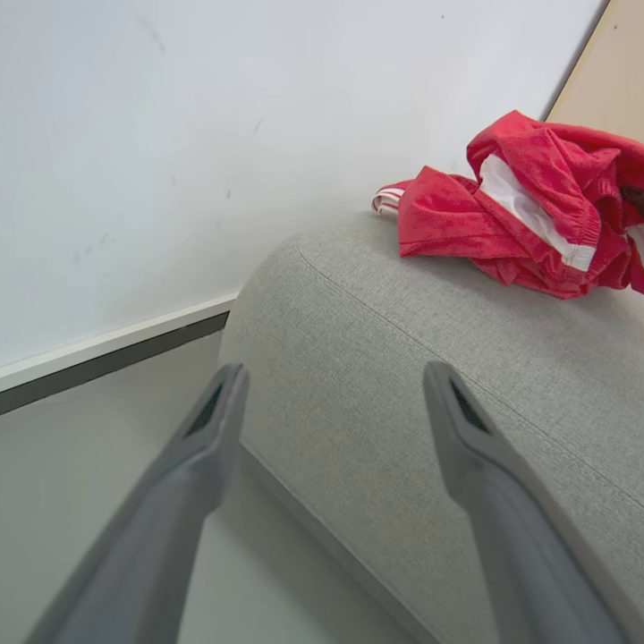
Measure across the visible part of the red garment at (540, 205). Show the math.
Real size ≈ 13.9 cm
Opposite edges: (521, 284), (561, 124)
Apparent size = √((561 − 521)² + (284 − 124)²) = 165 px
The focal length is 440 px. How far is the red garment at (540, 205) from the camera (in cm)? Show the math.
Depth = focal length × real size ÷ apparent size = 440 × 13.9 ÷ 165 = 37.1 cm
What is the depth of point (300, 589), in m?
0.496
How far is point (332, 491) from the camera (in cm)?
41.6
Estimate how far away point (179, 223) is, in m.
0.594
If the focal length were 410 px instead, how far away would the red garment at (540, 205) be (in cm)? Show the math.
Depth = focal length × real size ÷ apparent size = 410 × 13.9 ÷ 165 = 34.5 cm
